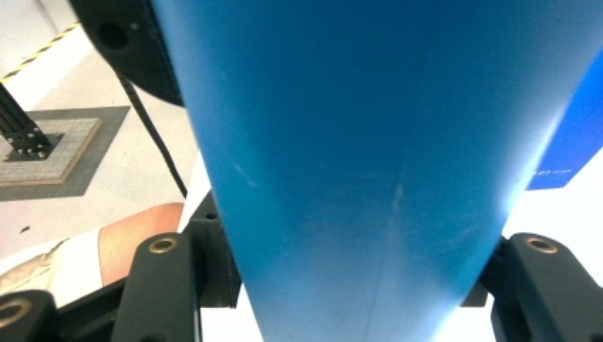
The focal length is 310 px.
farthest of the spot at (514, 327) and the spot at (16, 144): The spot at (16, 144).
sensor-to-spot at (571, 261) distance: 0.064 m.
3D dist the spot at (571, 261) to the spot at (514, 327): 0.018 m.
range to the spot at (400, 295): 0.060 m.
